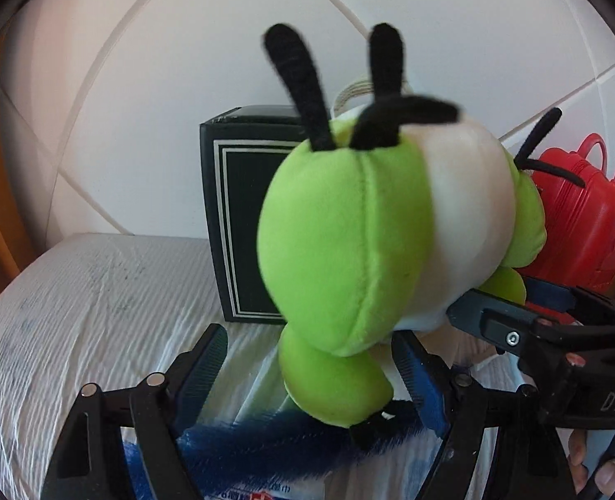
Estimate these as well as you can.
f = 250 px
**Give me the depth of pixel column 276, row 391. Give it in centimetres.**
approx. 17.0 centimetres

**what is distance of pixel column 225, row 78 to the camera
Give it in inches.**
approx. 8.4 inches

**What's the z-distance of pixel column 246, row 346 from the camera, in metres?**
approx. 0.198 metres

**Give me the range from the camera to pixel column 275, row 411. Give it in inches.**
approx. 6.1 inches

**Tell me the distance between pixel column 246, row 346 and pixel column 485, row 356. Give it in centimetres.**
approx. 23.6 centimetres

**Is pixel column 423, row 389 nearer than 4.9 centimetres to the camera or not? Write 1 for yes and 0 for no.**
0

